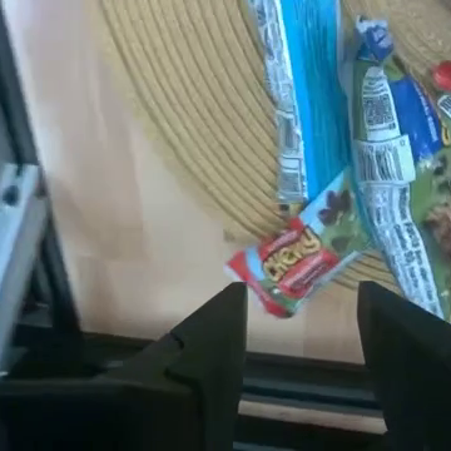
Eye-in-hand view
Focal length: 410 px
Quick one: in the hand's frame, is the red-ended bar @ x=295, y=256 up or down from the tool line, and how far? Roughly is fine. down 2 cm
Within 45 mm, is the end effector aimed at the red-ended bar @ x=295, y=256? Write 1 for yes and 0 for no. 1
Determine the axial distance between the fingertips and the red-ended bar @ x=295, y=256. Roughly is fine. about 7 cm
